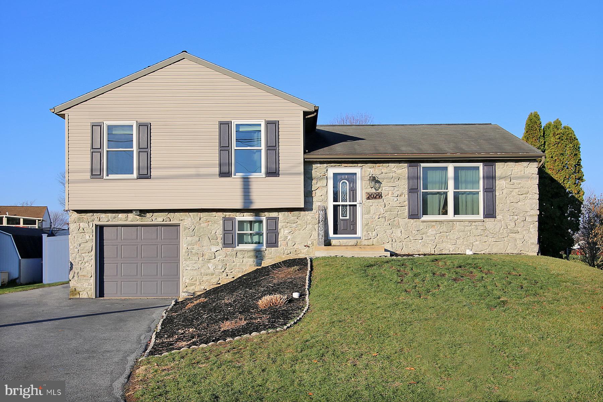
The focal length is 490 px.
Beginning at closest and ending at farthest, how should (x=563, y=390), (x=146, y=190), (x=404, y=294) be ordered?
(x=563, y=390)
(x=404, y=294)
(x=146, y=190)

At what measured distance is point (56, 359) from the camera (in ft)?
26.6

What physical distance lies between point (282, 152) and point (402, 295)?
6010mm

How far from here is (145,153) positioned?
1379cm

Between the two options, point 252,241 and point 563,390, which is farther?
point 252,241

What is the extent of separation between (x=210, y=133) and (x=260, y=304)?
5.92 meters

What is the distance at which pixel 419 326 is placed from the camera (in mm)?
7973

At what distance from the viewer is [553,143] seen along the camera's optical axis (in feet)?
59.9

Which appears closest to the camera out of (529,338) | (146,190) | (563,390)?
(563,390)

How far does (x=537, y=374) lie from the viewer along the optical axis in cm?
636

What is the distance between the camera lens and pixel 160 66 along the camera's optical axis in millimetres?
13875

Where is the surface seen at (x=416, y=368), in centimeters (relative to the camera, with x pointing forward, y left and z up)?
(664, -157, -229)

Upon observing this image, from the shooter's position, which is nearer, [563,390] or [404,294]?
[563,390]

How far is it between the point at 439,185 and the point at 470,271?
13.3 feet

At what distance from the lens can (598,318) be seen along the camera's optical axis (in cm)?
808

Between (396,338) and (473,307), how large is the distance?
2.01 metres

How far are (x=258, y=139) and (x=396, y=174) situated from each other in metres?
4.14

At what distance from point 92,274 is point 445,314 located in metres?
10.2

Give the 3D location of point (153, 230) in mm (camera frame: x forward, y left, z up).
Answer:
(14227, 4329, -878)

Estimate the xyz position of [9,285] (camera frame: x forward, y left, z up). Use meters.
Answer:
(23.20, 13.92, -4.05)

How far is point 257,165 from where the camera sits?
1393 centimetres

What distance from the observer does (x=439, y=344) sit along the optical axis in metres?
7.31

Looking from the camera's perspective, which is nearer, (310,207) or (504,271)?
(504,271)
